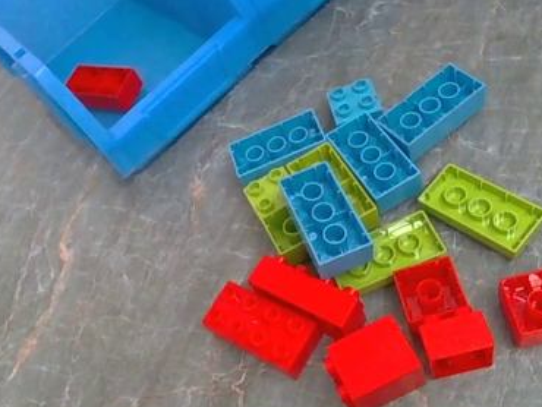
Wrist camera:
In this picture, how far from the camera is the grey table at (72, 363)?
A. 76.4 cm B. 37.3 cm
B. 37.3 cm
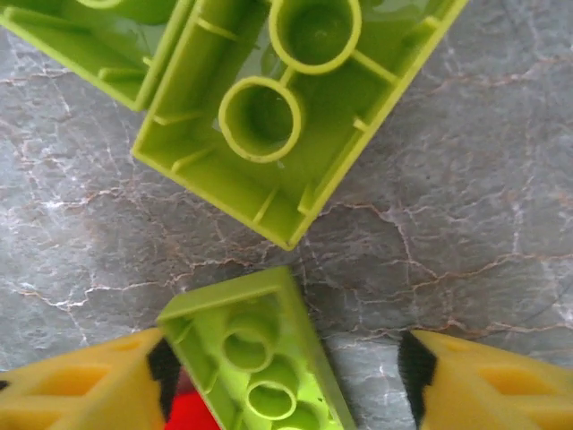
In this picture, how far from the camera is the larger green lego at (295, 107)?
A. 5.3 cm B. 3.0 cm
A. 5.3 cm
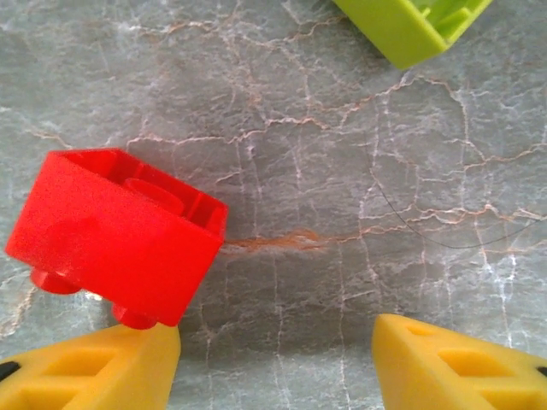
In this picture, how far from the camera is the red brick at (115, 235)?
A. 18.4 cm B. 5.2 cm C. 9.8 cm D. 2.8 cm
B. 5.2 cm
